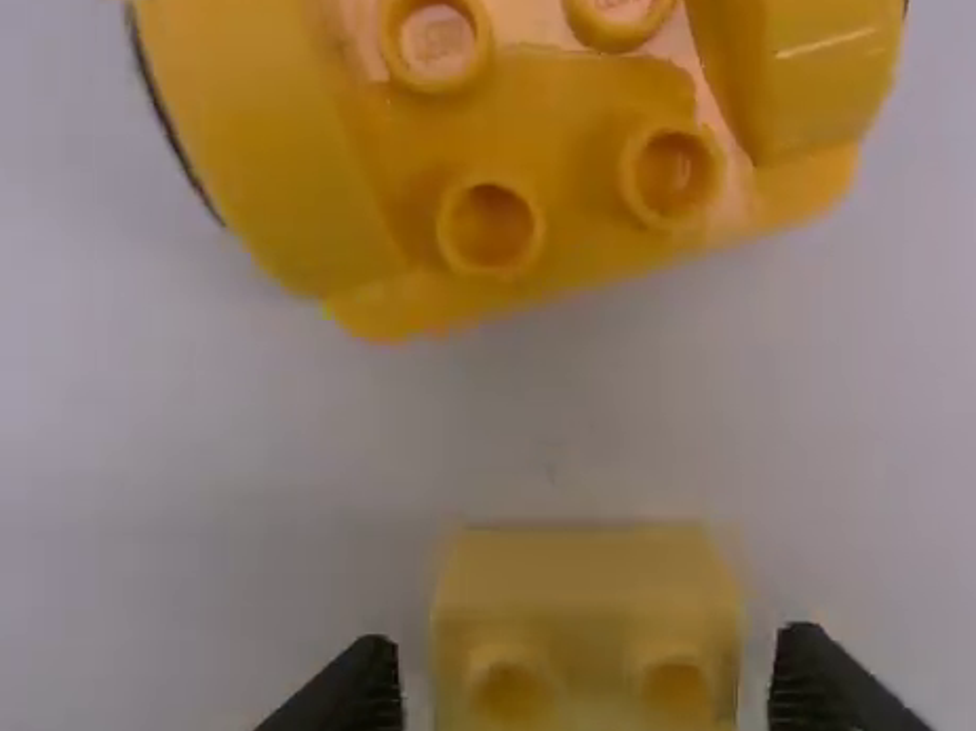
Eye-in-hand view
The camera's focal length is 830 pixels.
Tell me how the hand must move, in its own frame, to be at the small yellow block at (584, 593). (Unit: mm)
1 millimeter to the left, 15 millimeters up, 3 millimeters back
